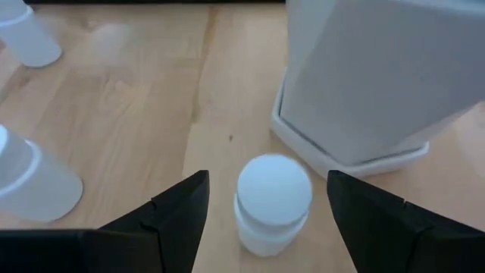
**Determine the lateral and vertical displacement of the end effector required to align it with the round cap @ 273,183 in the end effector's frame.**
Right 0.4 centimeters; down 0.5 centimeters

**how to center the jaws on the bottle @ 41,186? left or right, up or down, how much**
Left 13.4 centimeters; down 2.4 centimeters

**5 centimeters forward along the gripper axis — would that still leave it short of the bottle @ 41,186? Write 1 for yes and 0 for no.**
0

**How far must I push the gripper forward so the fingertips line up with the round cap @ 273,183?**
0.5 centimeters

